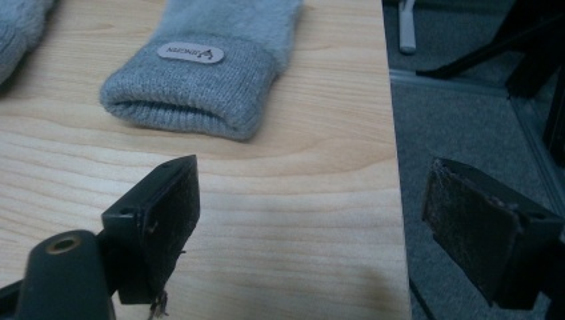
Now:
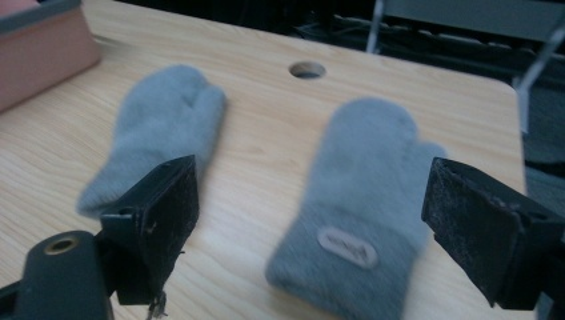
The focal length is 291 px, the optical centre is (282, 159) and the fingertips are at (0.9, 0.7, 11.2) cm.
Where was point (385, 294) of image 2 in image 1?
[234, 81]
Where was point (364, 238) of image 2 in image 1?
[210, 45]
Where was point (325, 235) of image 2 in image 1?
[167, 48]
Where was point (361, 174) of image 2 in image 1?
[210, 1]
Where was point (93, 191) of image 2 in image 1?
out of view
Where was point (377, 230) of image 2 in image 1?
[226, 39]
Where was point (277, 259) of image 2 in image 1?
[111, 78]
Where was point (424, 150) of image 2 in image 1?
out of view
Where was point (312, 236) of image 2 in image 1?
[151, 53]
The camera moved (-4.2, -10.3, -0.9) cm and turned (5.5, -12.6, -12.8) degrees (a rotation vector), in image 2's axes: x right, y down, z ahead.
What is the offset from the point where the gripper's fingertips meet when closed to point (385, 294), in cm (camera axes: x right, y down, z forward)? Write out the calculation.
In image 1: (234, 81)
Lens distortion: small
Corrected for the turn = (234, 81) rotated by (-5.5, 12.6, 12.8) degrees = (313, 109)
Parallax in y = 109 - 294 = -185 px
Pixels from centre = 109 - 159 = -50 px
Depth = (focal length × move down - pixels from centre × move ahead) / parallax = (291 × (-10.3) - (-50) × (-0.9)) / (-185) = (-2997.3 - 45) / (-185) = -3042.3 / (-185) = 16.4 cm
Right of the camera = (x - centre x) × depth / focal length = (385 - 282) × 16.4 / 291 = 5.8 cm
Down from the camera = (y - centre y) × depth / focal length = (294 - 159) × 16.4 / 291 = 7.6 cm
Offset = (right, down, depth) - fingertips = (5.8, 7.6, 16.4) - (0.9, 0.7, 11.2) = (4.9, 6.9, 5.2) cm
Between the fingers? no
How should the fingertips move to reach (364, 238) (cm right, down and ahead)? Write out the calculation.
In image 1: (210, 45)
Lens distortion: small
Corrected for the turn = (210, 45) rotated by (-5.5, 12.6, 12.8) degrees = (299, 73)
Parallax in y = 73 - 238 = -165 px
Pixels from centre = 73 - 159 = -86 px
Depth = (focal length × move down - pixels from centre × move ahead) / parallax = (291 × (-10.3) - (-86) × (-0.9)) / (-165) = (-2997.3 - 77.4) / (-165) = -3074.7 / (-165) = 18.6 cm
Right of the camera = (x - centre x) × depth / focal length = (364 - 282) × 18.6 / 291 = 5.2 cm
Down from the camera = (y - centre y) × depth / focal length = (238 - 159) × 18.6 / 291 = 5.0 cm
Offset = (right, down, depth) - fingertips = (5.2, 5.0, 18.6) - (0.9, 0.7, 11.2) = (4.3, 4.3, 7.4) cm
Between the fingers? no
